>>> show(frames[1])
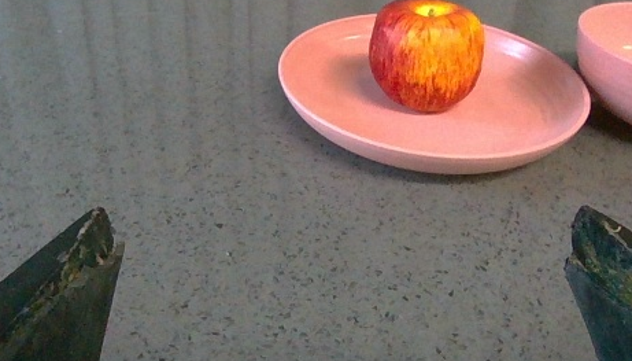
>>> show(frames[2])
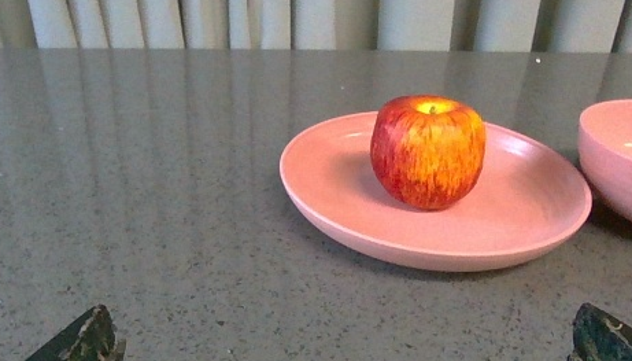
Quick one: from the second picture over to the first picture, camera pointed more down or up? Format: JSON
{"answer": "down"}
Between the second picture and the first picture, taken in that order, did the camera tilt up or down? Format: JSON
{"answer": "down"}
